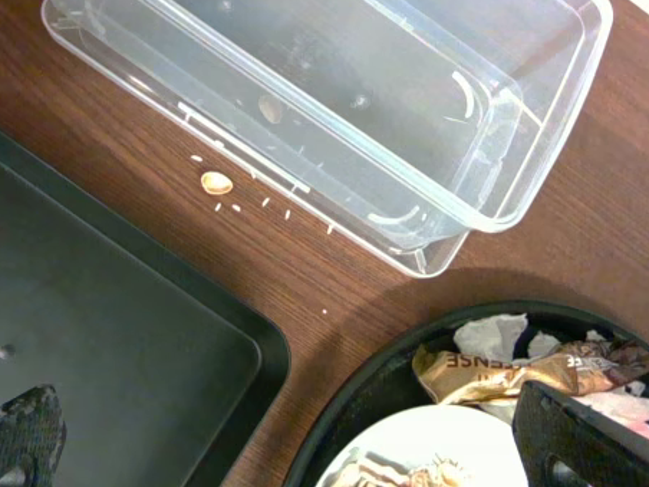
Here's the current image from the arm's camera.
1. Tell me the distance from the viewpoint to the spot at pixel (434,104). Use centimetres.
36.9 centimetres
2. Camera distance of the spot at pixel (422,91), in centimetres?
36.9 centimetres
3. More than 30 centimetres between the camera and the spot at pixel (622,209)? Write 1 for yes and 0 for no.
1
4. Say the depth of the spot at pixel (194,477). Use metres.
0.261 metres
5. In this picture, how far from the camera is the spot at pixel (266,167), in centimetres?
31.4 centimetres
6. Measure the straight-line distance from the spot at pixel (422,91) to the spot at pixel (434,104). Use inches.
0.5 inches
